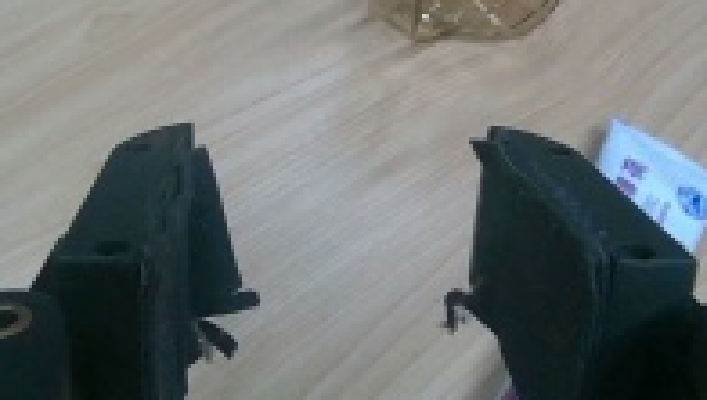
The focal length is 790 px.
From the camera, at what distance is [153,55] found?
0.969 ft

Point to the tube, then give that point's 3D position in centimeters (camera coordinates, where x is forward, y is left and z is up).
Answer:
(654,181), at (27.8, -10.1, 0.7)

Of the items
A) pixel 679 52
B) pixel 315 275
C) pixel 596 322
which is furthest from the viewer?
pixel 679 52

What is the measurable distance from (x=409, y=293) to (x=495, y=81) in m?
0.100

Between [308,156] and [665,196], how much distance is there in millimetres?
122

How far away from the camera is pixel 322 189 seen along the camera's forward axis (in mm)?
275

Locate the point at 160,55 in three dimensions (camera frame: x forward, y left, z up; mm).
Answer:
(296, 75, 56)

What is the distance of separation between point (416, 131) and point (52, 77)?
0.138 metres

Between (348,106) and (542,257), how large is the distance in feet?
0.694

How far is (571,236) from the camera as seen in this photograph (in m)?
0.082

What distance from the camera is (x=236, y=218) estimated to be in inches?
10.42

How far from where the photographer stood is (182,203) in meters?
0.091

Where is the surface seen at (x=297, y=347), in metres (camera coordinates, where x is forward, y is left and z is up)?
(0.245, 0.018, -0.046)

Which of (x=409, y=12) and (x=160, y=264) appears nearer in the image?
(x=160, y=264)

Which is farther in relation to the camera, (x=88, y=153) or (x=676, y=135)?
(x=676, y=135)

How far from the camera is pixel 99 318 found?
7.4 cm

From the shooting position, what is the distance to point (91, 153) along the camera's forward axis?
269 millimetres

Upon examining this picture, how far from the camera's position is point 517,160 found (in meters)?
0.098
